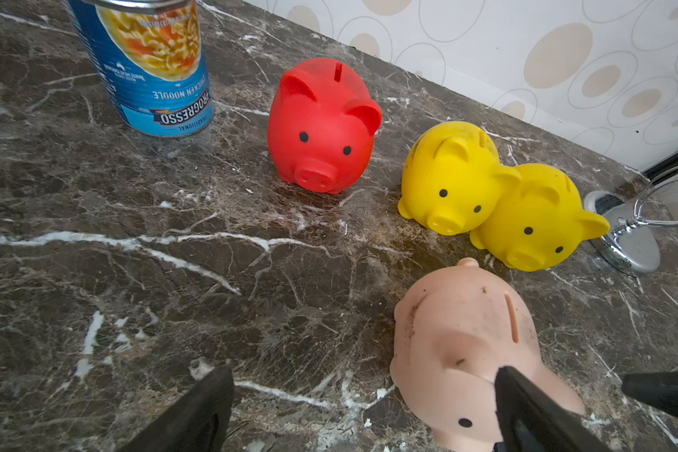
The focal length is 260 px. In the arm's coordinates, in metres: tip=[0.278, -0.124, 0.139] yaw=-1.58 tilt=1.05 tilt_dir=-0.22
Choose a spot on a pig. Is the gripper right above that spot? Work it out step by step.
Pig: at (538, 225)
Where the gripper would land: (303, 394)
Offset right in the image: about 0.200 m
Offset up in the image: about 0.133 m
Image right, in the arm's axes = (cos(yaw), sin(yaw)) = (cos(-1.58), sin(-1.58)) = (-0.009, -1.000)
Image up, in the arm's axes = (-sin(yaw), cos(yaw)) = (1.000, -0.009)
Move = offset right * image right + offset up * image up = 0.200 * (-0.009, -1.000) + 0.133 * (1.000, -0.009) = (0.131, -0.201) m
New position = tip + move = (0.278, -0.124) + (0.131, -0.201) = (0.409, -0.325) m
Length of the move = sqrt(0.131^2 + (-0.201)^2) = 0.240 m
Lined up (within 0.02 m)? 0.240 >= 0.02, so no
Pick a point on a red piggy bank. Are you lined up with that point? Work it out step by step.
Red piggy bank: at (324, 116)
Where the gripper would land: (303, 394)
Offset right in the image: about -0.019 m (measured parallel to the ground, though from here the point appears right of the landing spot)
Offset up in the image: about 0.175 m
Image right, in the arm's axes = (cos(yaw), sin(yaw)) = (cos(-1.58), sin(-1.58)) = (-0.009, -1.000)
Image up, in the arm's axes = (-sin(yaw), cos(yaw)) = (1.000, -0.009)
Move = offset right * image right + offset up * image up = -0.019 * (-0.009, -1.000) + 0.175 * (1.000, -0.009) = (0.175, 0.017) m
New position = tip + move = (0.278, -0.124) + (0.175, 0.017) = (0.453, -0.107) m
Length of the move = sqrt(0.175^2 + 0.017^2) = 0.176 m
Lined up (within 0.02 m)? 0.176 >= 0.02, so no
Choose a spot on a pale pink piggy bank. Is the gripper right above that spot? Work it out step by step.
Pale pink piggy bank: at (465, 326)
Where the gripper would land: (303, 394)
Offset right in the image: about 0.082 m
Offset up in the image: about 0.032 m
Image right, in the arm's axes = (cos(yaw), sin(yaw)) = (cos(-1.58), sin(-1.58)) = (-0.009, -1.000)
Image up, in the arm's axes = (-sin(yaw), cos(yaw)) = (1.000, -0.009)
Move = offset right * image right + offset up * image up = 0.082 * (-0.009, -1.000) + 0.032 * (1.000, -0.009) = (0.031, -0.082) m
New position = tip + move = (0.278, -0.124) + (0.031, -0.082) = (0.309, -0.206) m
Length of the move = sqrt(0.031^2 + (-0.082)^2) = 0.088 m
Lined up (within 0.02 m)? 0.088 >= 0.02, so no
